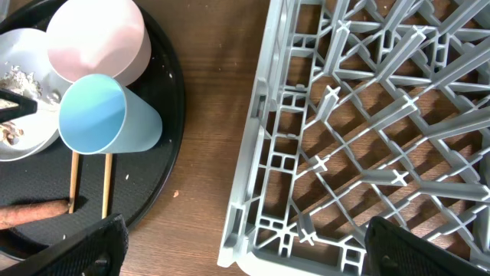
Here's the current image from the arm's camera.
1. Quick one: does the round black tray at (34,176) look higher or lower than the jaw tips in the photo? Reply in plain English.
In the photo, the round black tray at (34,176) appears higher than the jaw tips.
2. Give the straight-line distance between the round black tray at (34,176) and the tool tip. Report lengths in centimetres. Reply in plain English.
Right now, the round black tray at (34,176) is 36.9cm from the gripper tips.
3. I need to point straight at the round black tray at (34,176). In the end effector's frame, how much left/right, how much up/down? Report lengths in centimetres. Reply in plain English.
In gripper coordinates, pointing the fingers straight at the round black tray at (34,176) calls for a shift of 28.3cm left and 11.6cm down.
